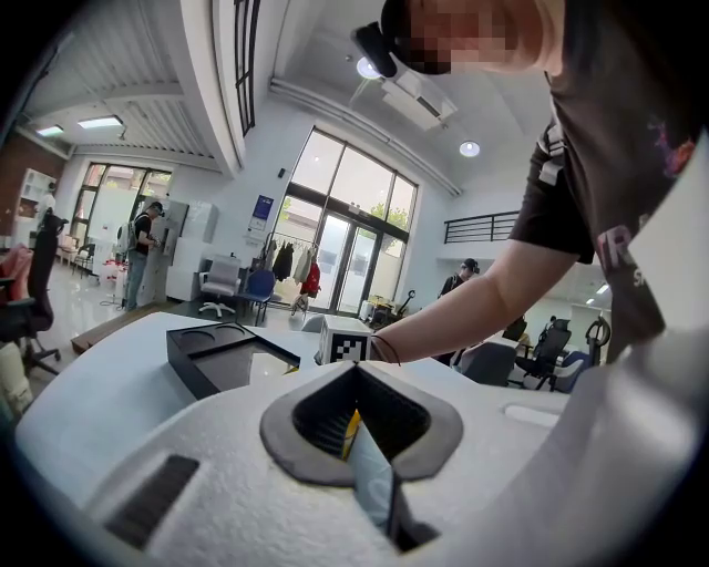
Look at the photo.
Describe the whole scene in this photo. A wide fisheye view shows a bright, high-ceilinged room with tall windows, glass doors, office chairs and clothes hanging on a rack. In the foreground, dark gripper jaws are above a pale table with an open black box, and a person in a dark T-shirt reaches across it. Other people wearing caps are in the background.
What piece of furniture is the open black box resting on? A pale table
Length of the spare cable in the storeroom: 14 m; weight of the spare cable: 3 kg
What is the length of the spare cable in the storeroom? The spare cable in the storeroom is 14 m long.
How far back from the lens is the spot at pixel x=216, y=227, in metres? About 2.46 m
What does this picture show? It shows a gripper's view of a person reaching over a pale table in a large, bright room with office chairs and tall windows.
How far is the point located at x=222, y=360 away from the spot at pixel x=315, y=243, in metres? About 3.51 m
